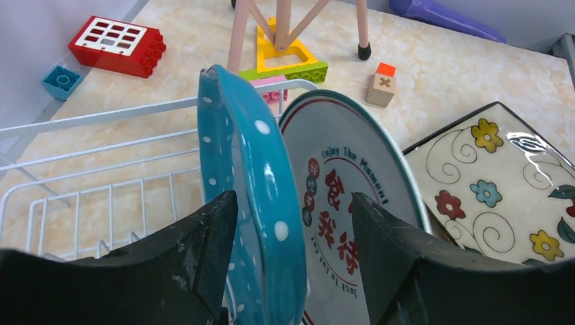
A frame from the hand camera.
The gripper is, relative to the blue white-dotted plate located at 251,168 in this image, on the right.
In image coordinates, the gripper lies on the following side of the dish rack located at 102,181: right.
the blue white-dotted plate located at 251,168 is the destination; in depth from the camera, the dish rack located at 102,181 goes closer
